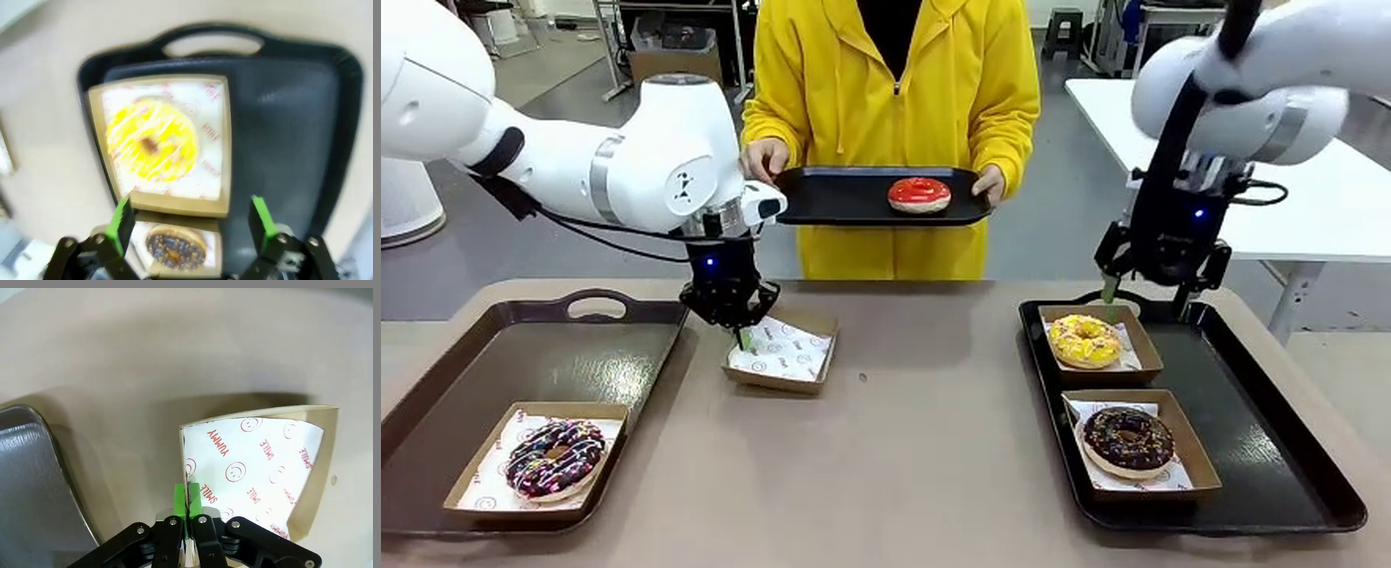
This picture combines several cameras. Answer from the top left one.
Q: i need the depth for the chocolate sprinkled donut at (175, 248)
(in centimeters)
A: Approximately 27.7 cm.
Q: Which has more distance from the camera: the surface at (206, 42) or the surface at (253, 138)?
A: The surface at (253, 138).
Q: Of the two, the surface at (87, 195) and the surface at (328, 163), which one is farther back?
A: The surface at (87, 195).
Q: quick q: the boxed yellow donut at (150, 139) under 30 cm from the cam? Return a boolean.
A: True
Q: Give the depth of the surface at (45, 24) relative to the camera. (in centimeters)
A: Approximately 20.0 cm.
